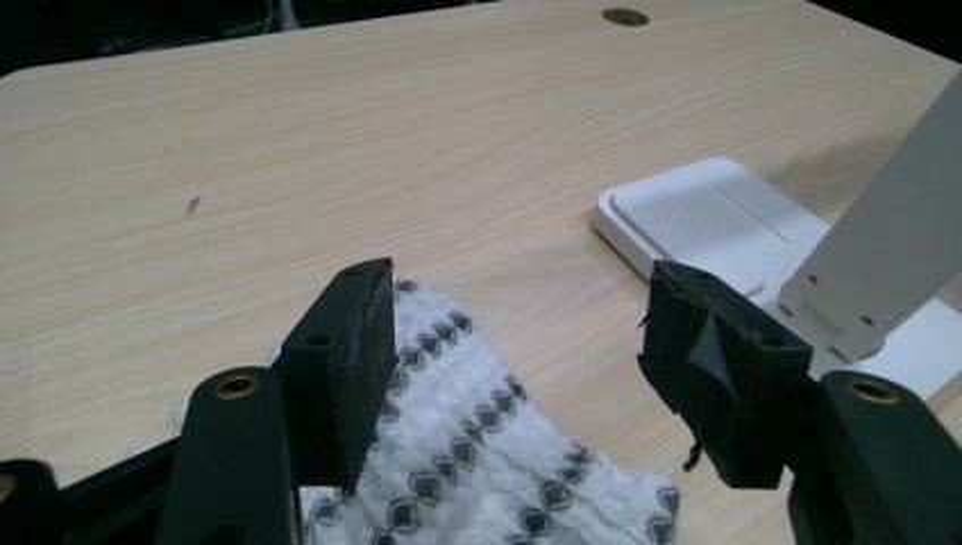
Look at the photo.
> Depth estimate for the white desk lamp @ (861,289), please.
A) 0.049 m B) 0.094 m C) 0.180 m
C
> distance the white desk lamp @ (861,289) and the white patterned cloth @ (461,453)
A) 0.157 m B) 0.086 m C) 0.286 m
A
